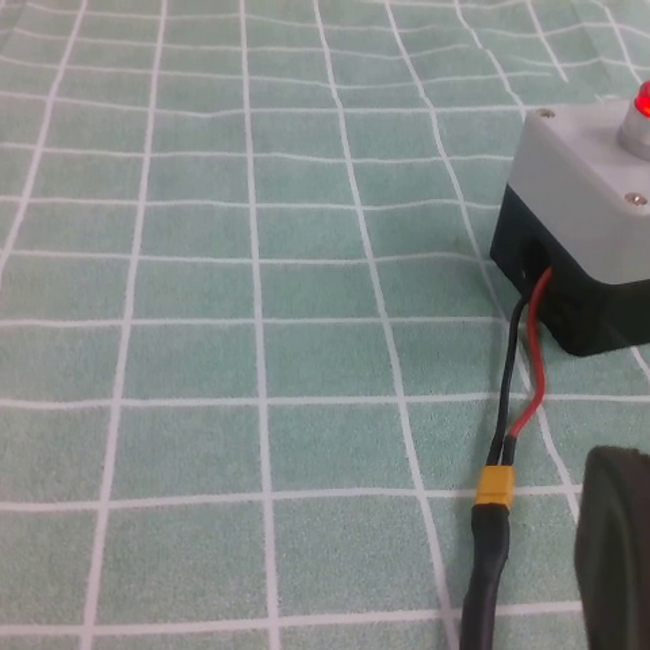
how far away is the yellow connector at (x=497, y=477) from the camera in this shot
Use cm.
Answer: Approximately 27 centimetres.
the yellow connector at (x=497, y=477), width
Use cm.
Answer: Approximately 1 centimetre.
